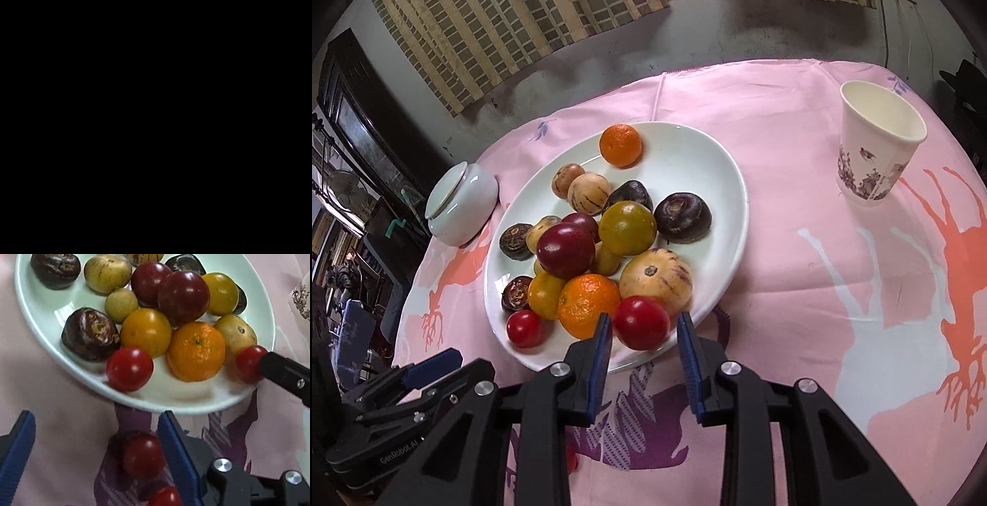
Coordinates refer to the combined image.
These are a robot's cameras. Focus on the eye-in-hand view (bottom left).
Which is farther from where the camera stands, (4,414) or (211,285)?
(211,285)

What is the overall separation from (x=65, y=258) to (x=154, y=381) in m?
0.123

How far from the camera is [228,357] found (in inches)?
8.23

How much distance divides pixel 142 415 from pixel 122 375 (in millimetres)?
49

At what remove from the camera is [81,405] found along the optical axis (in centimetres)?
17.7

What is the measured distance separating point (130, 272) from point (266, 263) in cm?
25.2

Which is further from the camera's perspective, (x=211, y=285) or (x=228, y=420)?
(x=228, y=420)

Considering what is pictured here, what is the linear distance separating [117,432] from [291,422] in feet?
0.638

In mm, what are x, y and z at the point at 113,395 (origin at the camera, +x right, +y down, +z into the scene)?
(-25, 9, 156)

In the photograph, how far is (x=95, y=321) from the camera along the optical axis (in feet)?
0.569

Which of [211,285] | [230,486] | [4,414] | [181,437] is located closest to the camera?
[230,486]

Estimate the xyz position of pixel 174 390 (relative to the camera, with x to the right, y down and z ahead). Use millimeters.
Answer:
(16, 8, 201)

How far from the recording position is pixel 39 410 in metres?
0.164

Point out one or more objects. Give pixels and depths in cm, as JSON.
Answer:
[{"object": "red tomato", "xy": [247, 363], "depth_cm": 18.8}]

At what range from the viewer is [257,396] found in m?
0.245

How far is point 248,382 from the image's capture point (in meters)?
0.197

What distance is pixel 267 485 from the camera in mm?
84

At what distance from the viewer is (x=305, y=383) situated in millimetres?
140
